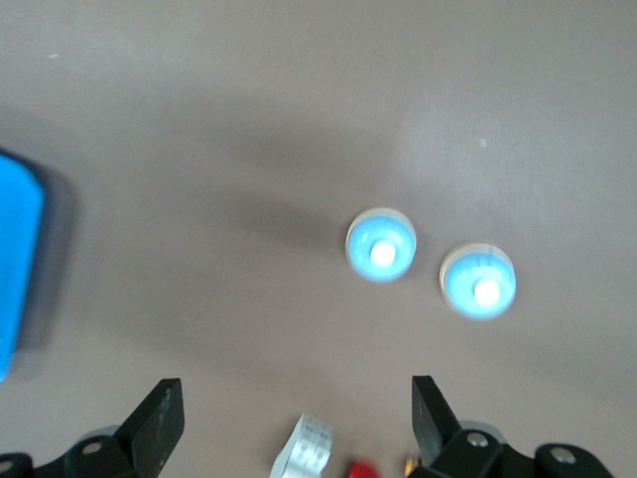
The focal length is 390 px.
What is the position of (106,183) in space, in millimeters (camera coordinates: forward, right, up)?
(393, -213, 56)

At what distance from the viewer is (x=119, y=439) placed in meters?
0.113

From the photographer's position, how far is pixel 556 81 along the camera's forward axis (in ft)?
1.043

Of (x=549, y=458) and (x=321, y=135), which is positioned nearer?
(x=549, y=458)

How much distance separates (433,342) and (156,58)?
1.232 ft

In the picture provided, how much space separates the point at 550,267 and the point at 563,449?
29.7 cm

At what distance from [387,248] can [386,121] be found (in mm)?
113

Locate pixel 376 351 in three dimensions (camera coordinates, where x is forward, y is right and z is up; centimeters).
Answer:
(39.0, 5.8, -11.3)

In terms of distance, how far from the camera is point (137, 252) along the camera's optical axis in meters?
0.404

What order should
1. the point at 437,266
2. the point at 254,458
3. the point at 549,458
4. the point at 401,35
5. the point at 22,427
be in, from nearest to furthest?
1. the point at 549,458
2. the point at 401,35
3. the point at 437,266
4. the point at 254,458
5. the point at 22,427

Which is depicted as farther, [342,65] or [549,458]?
[342,65]

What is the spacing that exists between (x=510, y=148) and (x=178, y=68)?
0.306m

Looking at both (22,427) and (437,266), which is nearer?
(437,266)

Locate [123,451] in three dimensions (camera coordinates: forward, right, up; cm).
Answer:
(10.9, -5.5, -6.0)

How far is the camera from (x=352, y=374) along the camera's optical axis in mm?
398

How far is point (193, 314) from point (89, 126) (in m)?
0.213

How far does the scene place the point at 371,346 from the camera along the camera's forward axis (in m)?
0.389

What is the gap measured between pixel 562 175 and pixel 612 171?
0.128 feet

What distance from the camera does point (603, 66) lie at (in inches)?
12.23

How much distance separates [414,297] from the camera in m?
0.374

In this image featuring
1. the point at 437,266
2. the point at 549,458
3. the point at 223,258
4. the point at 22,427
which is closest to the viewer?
the point at 549,458

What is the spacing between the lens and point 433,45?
1.070 feet

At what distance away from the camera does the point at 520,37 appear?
31.5cm
